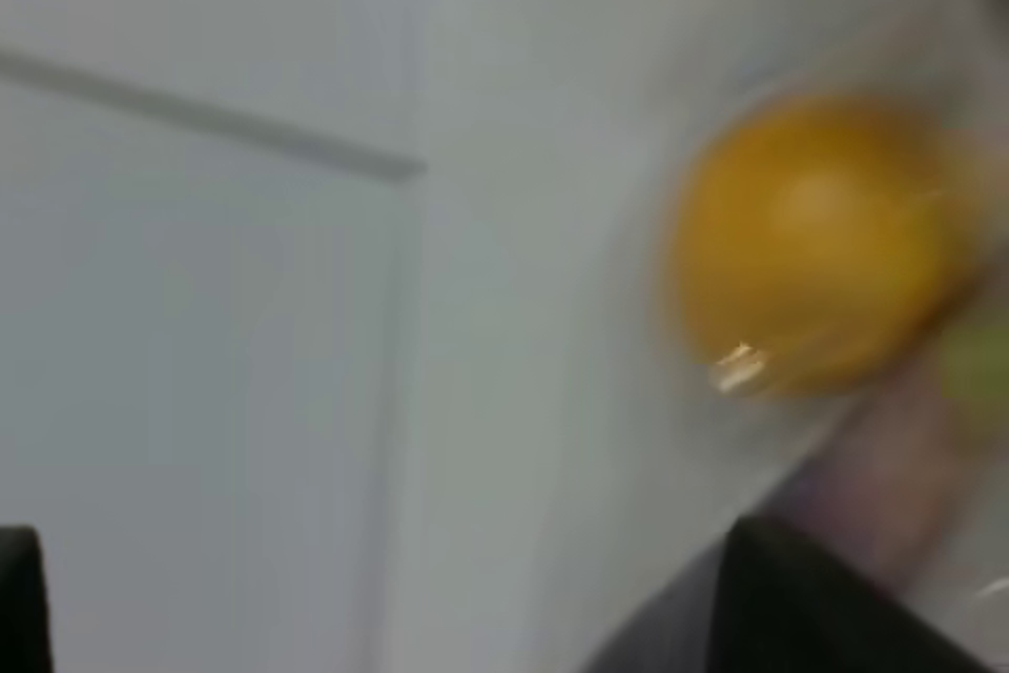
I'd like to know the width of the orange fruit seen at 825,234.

7.8cm

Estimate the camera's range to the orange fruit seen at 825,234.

30.6cm

